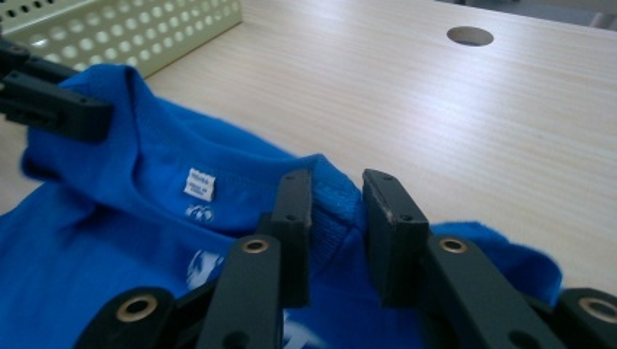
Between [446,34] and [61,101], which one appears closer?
[61,101]

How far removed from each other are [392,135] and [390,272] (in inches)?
7.40

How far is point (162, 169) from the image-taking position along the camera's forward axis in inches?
6.37

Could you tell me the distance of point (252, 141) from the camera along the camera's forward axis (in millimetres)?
244

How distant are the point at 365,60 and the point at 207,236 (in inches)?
10.42

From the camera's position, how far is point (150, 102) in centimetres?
16.1

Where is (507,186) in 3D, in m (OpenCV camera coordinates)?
(0.135, 0.008, 0.213)

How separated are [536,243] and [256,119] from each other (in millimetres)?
218

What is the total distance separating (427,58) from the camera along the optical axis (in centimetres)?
32.8

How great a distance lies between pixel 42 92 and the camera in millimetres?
131

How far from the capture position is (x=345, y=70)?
0.320 meters

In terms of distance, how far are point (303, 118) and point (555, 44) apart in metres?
0.291

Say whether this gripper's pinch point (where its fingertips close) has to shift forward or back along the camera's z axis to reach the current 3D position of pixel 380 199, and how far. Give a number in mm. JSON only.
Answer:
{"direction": "back", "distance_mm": 24}

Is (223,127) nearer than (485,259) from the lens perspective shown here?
No

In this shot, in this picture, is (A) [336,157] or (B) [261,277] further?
(A) [336,157]

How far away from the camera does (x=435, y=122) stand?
260 millimetres

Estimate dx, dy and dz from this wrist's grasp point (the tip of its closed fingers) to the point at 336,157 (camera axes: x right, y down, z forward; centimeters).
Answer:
(1.3, -1.9, 12.7)

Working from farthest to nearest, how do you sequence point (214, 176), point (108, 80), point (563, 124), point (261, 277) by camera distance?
1. point (563, 124)
2. point (108, 80)
3. point (214, 176)
4. point (261, 277)

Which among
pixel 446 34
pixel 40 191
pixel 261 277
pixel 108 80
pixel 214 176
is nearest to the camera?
pixel 261 277

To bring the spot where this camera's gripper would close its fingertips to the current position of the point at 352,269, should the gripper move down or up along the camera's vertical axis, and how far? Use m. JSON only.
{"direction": "down", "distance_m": 0.024}

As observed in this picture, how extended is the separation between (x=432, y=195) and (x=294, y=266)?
0.163 meters

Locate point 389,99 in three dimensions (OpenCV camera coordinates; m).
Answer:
(0.073, -0.067, 0.284)

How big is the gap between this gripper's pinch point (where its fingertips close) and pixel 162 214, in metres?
0.088

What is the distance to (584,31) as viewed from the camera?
353 millimetres

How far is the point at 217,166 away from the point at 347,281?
72 millimetres

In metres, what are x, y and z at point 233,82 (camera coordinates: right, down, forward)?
(-0.074, -0.092, 0.316)

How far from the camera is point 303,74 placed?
1.043 feet
